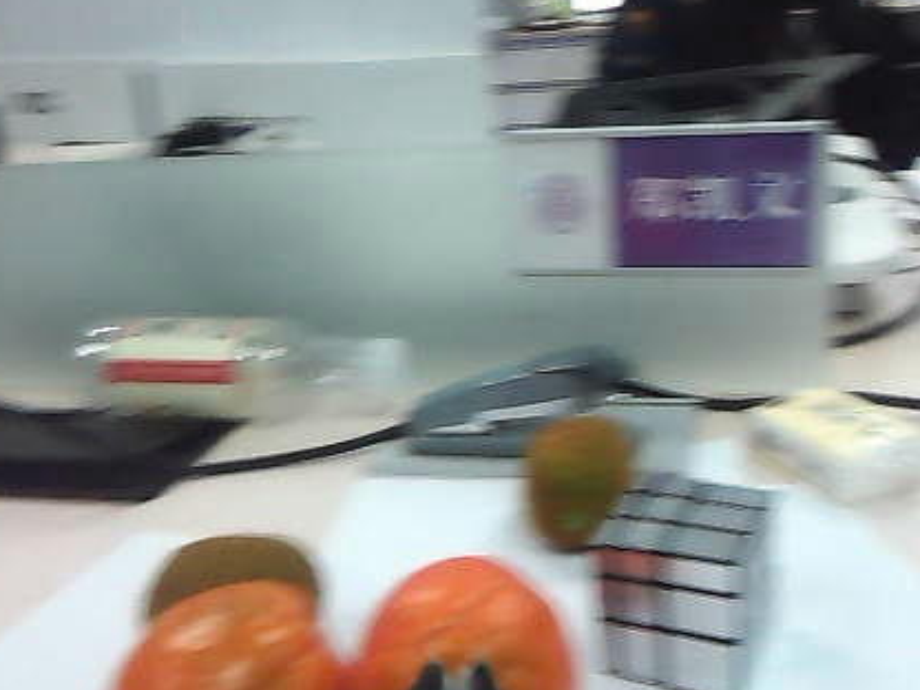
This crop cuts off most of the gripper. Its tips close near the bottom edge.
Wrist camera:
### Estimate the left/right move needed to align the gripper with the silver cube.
5.7 cm to the right.

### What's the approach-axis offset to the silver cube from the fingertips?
19.3 cm.

